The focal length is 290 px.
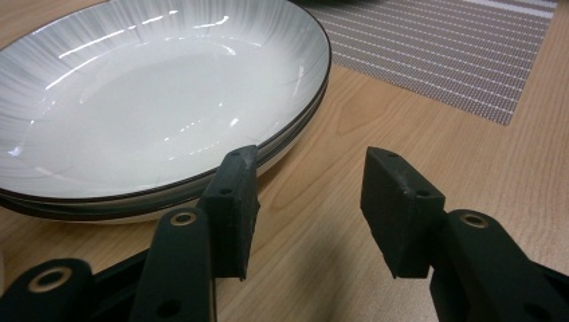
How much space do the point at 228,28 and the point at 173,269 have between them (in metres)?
0.192

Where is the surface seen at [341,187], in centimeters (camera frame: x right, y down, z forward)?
(2.7, 1.2, 14.0)

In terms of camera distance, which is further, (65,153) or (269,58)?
(269,58)

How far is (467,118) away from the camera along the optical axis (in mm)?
166

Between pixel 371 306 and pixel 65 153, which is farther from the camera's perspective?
pixel 65 153

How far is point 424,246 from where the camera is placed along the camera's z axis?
73mm

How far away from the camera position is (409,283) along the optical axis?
0.110m

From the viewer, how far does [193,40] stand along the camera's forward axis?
0.208 m

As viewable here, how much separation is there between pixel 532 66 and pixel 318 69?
0.160 meters

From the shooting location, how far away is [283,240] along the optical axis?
0.407 feet

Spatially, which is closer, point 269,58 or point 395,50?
point 269,58

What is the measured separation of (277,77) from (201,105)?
47 millimetres

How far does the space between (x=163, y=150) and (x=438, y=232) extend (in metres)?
0.125

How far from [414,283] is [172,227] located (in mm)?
93

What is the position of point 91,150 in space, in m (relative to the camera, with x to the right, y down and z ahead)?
(-0.096, -0.005, 0.144)

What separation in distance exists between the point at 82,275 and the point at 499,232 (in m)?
0.085

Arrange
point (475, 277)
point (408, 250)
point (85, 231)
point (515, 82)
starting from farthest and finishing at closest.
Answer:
point (515, 82), point (85, 231), point (408, 250), point (475, 277)

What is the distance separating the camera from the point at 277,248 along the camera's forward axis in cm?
12.2

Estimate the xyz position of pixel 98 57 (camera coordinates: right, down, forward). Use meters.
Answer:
(-0.123, -0.069, 0.192)

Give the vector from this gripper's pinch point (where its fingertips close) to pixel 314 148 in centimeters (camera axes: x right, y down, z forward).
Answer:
(0.6, -0.9, 4.5)

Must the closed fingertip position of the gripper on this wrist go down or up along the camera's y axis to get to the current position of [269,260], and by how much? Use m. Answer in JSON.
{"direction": "down", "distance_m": 0.038}

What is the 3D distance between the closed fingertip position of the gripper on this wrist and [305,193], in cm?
3.0

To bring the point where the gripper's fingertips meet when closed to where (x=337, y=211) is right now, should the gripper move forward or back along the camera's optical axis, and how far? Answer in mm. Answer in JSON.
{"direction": "forward", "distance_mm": 20}

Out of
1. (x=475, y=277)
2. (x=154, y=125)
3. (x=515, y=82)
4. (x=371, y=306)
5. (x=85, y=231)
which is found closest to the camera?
(x=475, y=277)

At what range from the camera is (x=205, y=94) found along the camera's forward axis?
0.576 feet

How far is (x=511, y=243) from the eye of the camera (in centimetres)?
6.0

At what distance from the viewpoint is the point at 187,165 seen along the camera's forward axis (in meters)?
0.136
